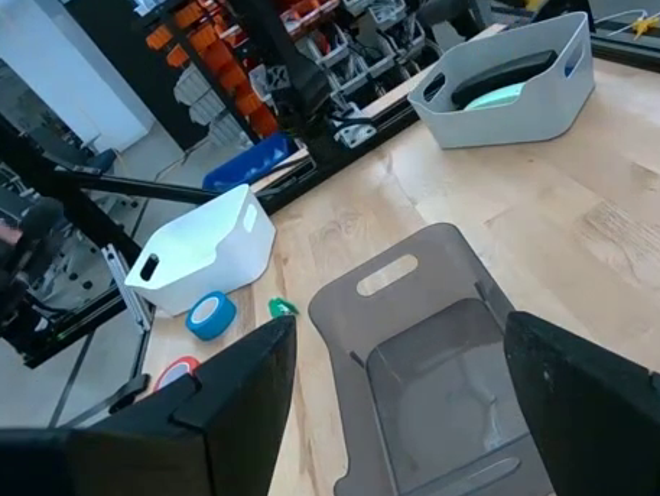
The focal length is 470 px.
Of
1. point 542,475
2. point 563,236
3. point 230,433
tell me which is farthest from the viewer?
point 563,236

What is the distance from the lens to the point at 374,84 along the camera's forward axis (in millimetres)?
2265

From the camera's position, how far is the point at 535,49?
0.563 metres

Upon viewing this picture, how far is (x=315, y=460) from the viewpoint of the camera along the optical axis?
0.376m

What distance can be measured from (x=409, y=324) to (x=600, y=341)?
0.156m

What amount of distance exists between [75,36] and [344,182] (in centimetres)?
488.9

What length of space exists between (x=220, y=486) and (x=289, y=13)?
7.566 feet

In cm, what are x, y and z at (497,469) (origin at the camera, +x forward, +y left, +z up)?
(23.3, -8.6, -11.3)

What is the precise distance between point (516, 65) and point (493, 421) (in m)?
0.432

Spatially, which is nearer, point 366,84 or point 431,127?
point 431,127

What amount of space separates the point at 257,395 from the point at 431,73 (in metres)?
0.633

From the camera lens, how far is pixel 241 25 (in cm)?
62.8

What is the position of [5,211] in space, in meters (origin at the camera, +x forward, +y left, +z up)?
(3.685, 2.481, 0.275)

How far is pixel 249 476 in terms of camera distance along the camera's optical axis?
0.245 ft

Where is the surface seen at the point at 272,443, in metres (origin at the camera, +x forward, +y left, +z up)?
(0.086, 0.011, -0.036)

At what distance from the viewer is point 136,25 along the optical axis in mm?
2546

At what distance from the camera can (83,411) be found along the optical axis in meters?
2.514

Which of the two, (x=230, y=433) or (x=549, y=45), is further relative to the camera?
(x=549, y=45)

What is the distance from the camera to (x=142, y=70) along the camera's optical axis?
14.156 ft

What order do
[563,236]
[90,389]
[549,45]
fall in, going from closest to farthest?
[563,236] → [549,45] → [90,389]

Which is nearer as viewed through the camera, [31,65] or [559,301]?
[559,301]

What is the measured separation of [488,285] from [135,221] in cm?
395.1

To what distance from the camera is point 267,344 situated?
8.7 cm
